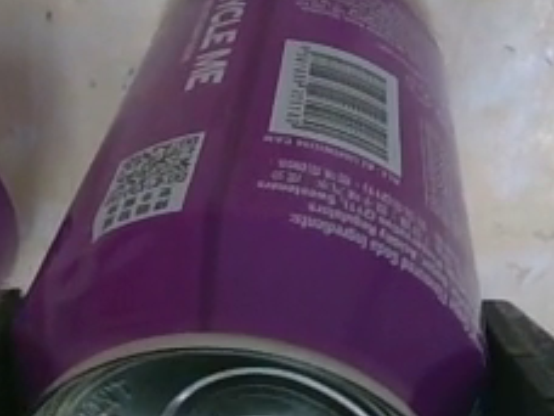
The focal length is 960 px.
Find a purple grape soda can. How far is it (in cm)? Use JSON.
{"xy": [251, 356], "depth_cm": 10.2}
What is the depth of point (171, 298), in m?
0.105
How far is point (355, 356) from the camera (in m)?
0.103
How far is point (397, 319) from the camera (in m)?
0.109
